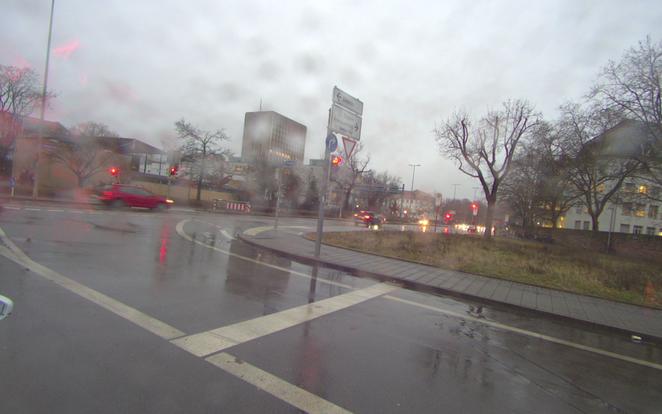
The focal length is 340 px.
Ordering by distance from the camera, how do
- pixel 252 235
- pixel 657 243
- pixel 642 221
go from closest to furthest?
pixel 252 235 → pixel 657 243 → pixel 642 221

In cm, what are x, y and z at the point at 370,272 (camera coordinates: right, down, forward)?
(102, 145, 918)

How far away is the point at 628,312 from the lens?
7745 mm

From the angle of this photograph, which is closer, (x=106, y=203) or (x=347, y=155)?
(x=347, y=155)

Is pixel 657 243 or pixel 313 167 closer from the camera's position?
pixel 313 167

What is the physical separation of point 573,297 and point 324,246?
792 centimetres

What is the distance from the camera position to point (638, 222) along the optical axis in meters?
56.5

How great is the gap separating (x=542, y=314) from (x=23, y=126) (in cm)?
1741

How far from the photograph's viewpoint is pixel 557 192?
45.1m

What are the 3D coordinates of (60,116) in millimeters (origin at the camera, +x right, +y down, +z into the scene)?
(-8560, -3006, 10694)

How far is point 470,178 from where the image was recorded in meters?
24.2

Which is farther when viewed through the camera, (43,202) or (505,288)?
(43,202)

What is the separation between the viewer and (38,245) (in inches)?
416

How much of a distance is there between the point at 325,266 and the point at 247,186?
55.1 meters

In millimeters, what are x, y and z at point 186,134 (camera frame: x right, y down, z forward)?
(-22057, -11854, 51475)

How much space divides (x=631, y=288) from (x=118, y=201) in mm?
24367

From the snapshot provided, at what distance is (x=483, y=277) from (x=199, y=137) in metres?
52.8

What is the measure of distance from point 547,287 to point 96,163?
51.0 m

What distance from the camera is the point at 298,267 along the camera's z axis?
8983 mm

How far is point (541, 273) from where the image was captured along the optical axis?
11.1 metres

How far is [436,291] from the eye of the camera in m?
8.19

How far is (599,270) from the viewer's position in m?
12.9

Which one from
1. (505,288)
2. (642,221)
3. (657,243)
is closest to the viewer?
(505,288)
